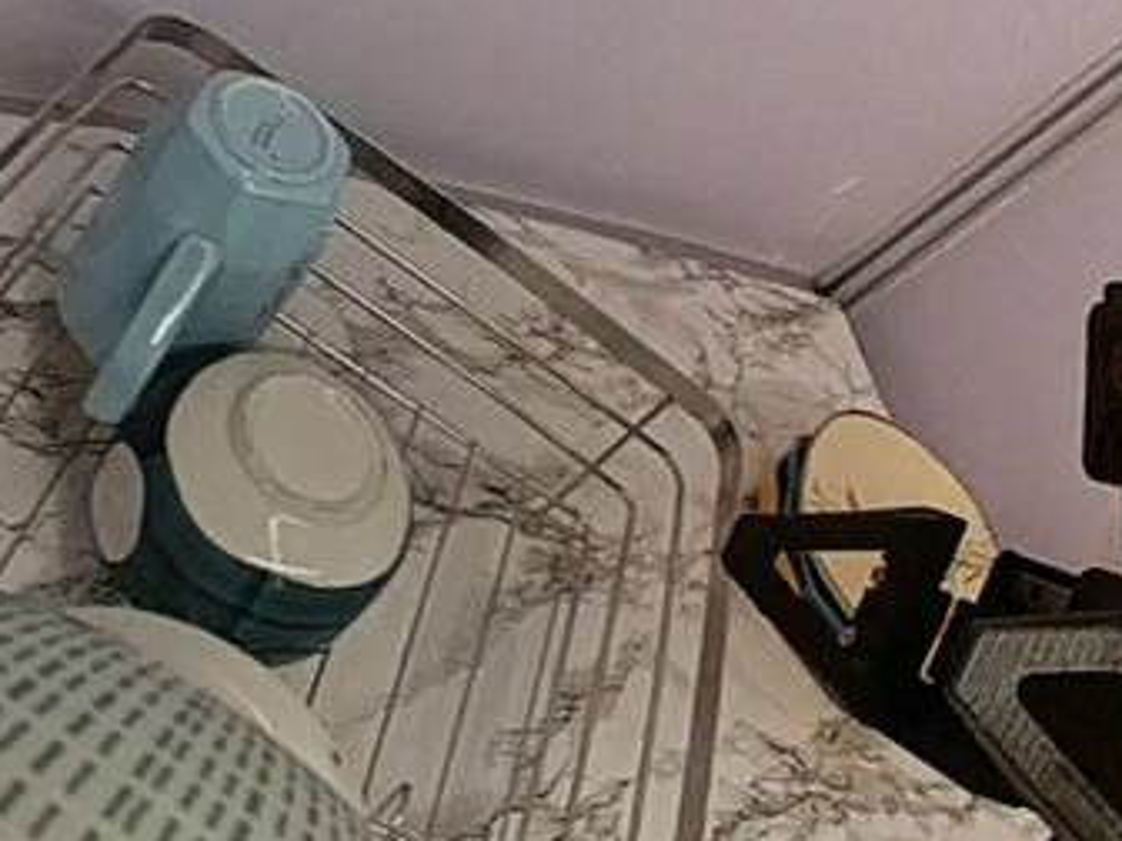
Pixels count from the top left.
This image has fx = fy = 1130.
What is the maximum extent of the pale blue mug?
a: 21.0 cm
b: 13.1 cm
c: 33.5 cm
b
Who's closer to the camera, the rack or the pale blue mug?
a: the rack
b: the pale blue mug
b
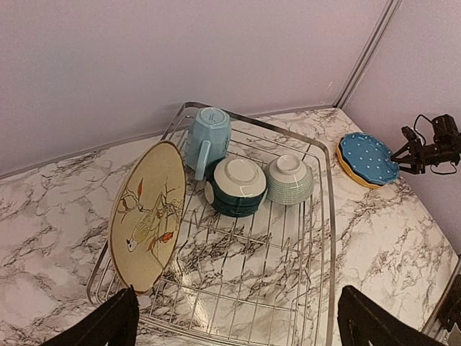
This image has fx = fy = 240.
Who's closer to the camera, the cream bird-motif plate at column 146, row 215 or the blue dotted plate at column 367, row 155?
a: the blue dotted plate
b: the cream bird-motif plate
b
